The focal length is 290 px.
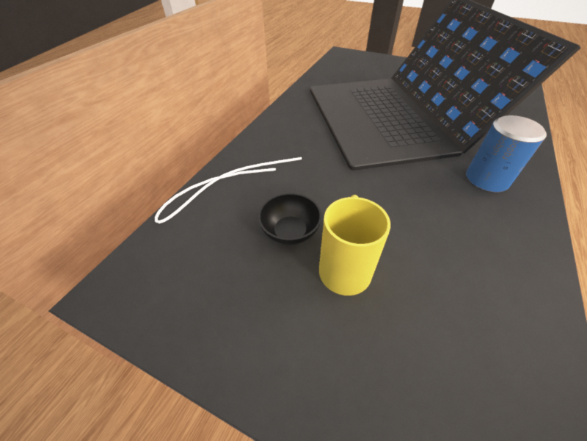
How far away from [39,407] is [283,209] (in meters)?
1.039

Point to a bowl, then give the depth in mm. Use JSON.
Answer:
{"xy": [290, 218], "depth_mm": 474}

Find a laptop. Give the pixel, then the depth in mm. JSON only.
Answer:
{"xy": [442, 89], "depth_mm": 650}

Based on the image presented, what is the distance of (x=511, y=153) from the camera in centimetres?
45.4

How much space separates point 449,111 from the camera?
2.044 feet

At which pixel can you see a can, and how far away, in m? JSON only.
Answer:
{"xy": [505, 153], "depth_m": 0.458}

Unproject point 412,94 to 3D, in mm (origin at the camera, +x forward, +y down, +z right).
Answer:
(723, -313, 297)

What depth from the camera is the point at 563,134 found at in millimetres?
1820

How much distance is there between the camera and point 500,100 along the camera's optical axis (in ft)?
1.764

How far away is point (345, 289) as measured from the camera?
1.237 ft

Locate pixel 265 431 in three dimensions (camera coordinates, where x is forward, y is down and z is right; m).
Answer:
(0.291, 0.211, -0.028)

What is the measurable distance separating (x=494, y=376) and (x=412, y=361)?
8.8 centimetres

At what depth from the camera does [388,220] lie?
0.328m

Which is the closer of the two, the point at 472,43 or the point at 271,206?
the point at 271,206

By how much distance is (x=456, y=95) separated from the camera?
618mm

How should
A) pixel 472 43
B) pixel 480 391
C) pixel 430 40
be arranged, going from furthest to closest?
1. pixel 430 40
2. pixel 472 43
3. pixel 480 391

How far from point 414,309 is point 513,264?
17.3 cm

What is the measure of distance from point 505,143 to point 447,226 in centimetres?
15.2

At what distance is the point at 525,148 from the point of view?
442 mm

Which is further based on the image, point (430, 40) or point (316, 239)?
point (430, 40)
